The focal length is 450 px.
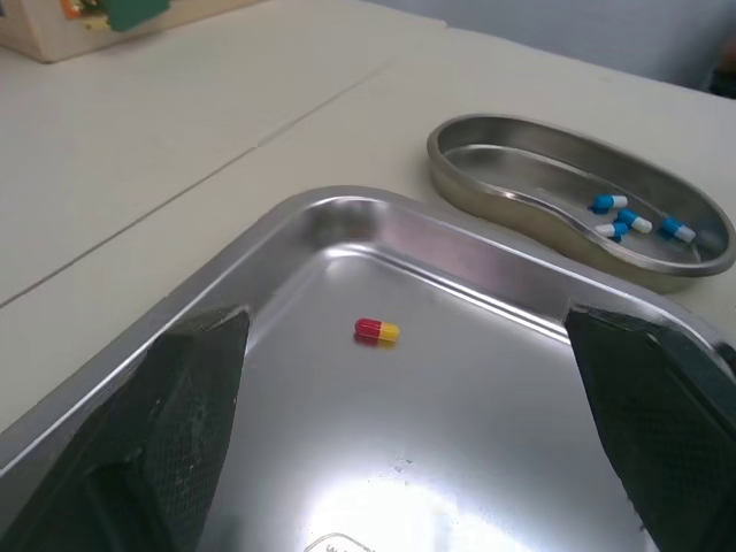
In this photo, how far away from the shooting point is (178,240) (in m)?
0.22

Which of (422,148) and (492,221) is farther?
(422,148)

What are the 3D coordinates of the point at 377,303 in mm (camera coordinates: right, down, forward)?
(4, 12, 204)

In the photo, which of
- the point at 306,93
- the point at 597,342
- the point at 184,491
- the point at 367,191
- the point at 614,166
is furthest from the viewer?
the point at 306,93

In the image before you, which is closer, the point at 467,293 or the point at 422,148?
the point at 467,293

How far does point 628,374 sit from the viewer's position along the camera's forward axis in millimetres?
77

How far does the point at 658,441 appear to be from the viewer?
0.07 metres

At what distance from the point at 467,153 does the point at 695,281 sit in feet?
0.49

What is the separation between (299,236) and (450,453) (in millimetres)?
112

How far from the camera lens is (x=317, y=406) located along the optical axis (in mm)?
165

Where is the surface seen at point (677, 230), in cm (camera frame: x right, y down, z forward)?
(18.0, -2.7, 26.1)

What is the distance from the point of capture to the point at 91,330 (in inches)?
6.93

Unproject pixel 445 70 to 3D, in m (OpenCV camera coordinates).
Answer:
(0.071, -0.194, 0.423)

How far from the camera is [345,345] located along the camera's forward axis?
0.19 m

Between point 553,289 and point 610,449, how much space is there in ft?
0.41

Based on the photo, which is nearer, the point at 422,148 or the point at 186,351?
the point at 186,351

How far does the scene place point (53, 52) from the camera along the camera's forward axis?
1.111 feet

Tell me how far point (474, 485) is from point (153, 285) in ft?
0.50

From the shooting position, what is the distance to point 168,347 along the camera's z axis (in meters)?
0.07

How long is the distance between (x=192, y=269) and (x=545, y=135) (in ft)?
0.80

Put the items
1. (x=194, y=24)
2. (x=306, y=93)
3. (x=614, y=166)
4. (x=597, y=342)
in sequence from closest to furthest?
(x=597, y=342), (x=614, y=166), (x=306, y=93), (x=194, y=24)

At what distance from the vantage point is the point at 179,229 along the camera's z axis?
8.87 inches

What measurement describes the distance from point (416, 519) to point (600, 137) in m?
0.33
